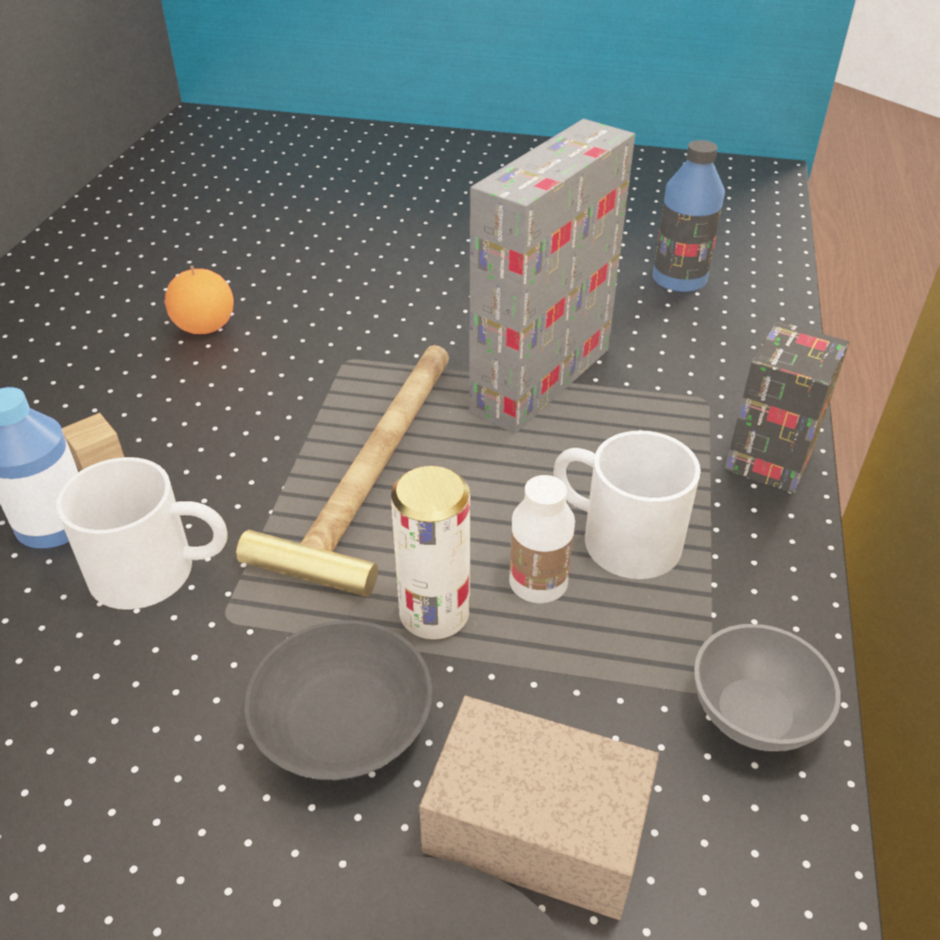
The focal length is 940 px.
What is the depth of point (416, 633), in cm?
70.0
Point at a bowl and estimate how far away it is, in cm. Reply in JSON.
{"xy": [766, 687], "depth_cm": 67.1}
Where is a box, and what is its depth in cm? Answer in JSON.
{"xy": [785, 404], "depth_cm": 77.5}
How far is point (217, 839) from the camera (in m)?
0.59
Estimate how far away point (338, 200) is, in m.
1.23
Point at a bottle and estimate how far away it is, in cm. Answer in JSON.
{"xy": [32, 471], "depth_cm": 72.2}
